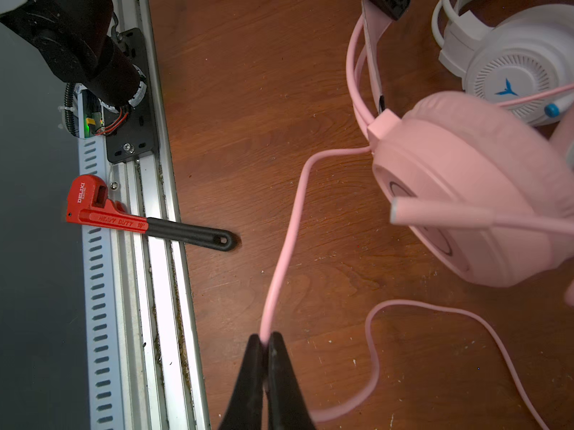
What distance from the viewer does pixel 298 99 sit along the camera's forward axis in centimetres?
31.4

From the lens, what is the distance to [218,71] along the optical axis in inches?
13.05

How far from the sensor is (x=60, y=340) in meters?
0.27

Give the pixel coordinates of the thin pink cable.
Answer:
(288, 243)

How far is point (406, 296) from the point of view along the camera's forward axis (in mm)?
261

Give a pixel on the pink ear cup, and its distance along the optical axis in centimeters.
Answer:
(474,186), 11.3 centimeters

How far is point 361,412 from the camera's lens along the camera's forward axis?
0.797 ft

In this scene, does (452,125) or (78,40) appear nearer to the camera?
(452,125)

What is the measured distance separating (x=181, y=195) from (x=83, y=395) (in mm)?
238

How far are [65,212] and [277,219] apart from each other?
287 millimetres

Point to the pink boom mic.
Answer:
(437,216)

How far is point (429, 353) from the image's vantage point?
250 mm

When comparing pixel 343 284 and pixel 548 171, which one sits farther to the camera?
pixel 343 284

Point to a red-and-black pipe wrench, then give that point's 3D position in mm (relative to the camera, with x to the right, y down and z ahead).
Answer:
(121, 219), at (-202, 5, 276)

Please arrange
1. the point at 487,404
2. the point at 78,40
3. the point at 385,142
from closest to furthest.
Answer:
the point at 385,142 → the point at 78,40 → the point at 487,404

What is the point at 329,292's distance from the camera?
26.6 centimetres

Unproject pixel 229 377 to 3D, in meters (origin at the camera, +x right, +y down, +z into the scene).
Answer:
(-0.062, 0.162, 0.255)

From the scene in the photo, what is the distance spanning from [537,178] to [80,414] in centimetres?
42.4

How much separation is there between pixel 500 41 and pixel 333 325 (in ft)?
0.95

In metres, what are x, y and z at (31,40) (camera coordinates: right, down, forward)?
(-0.244, -0.157, 0.204)

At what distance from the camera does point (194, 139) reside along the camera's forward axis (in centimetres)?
31.3
